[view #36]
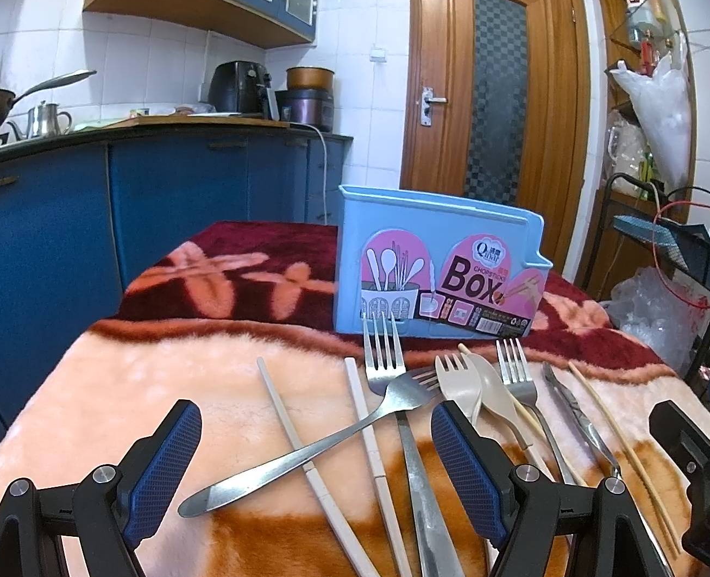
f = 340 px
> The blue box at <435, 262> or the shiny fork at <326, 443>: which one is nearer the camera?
The shiny fork, by the look of it.
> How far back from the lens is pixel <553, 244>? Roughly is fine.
That's 137 centimeters.
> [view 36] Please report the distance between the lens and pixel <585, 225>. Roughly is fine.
About 126 centimeters.
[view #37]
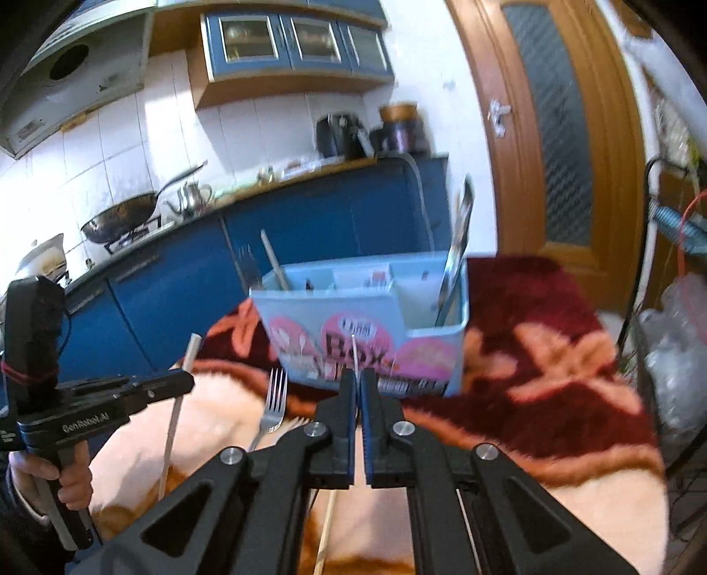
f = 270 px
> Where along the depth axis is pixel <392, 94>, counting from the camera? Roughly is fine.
Around 128 centimeters.
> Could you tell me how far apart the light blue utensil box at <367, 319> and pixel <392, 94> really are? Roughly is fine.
I get 172 centimeters.
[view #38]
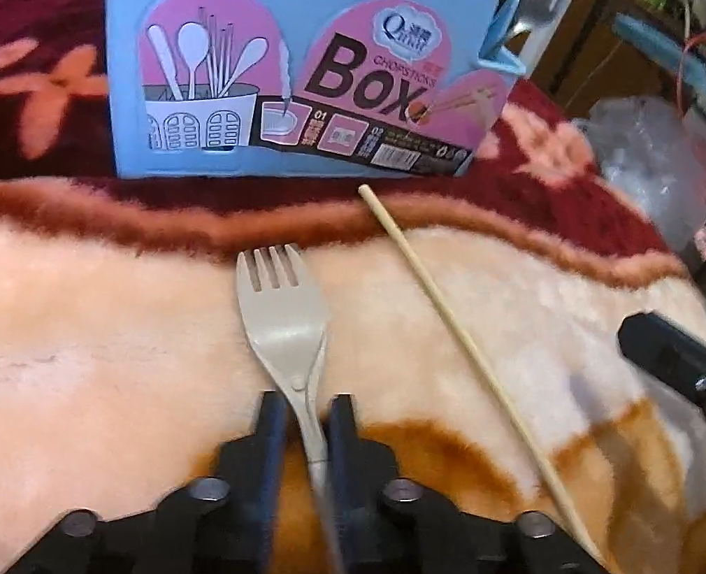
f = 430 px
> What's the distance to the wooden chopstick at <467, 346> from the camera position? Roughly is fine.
The depth is 15 centimeters.
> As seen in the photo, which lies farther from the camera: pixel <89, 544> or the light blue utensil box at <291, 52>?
The farther one is the light blue utensil box at <291, 52>.
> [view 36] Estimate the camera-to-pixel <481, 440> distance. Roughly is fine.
Approximately 8 centimeters.
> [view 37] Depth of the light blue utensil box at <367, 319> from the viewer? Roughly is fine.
About 20 centimeters from the camera.
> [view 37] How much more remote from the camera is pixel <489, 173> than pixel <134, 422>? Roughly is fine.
It's 93 centimeters deeper.
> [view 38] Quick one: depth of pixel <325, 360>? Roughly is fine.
Estimated at 14 centimeters.
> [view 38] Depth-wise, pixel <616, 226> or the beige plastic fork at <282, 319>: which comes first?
Going with the beige plastic fork at <282, 319>.
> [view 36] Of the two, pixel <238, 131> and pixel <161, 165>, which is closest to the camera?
The closer one is pixel <161, 165>.
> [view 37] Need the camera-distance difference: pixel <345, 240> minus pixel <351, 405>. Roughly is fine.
About 91 centimeters further away.
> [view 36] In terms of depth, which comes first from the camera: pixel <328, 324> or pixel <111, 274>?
Pixel <328, 324>, it seems.
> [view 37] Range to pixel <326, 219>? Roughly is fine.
I'd say 93 centimeters.
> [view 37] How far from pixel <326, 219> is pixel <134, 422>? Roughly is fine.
Estimated: 84 centimeters.
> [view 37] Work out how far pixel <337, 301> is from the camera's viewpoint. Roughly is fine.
Somewhere near 20 centimeters.
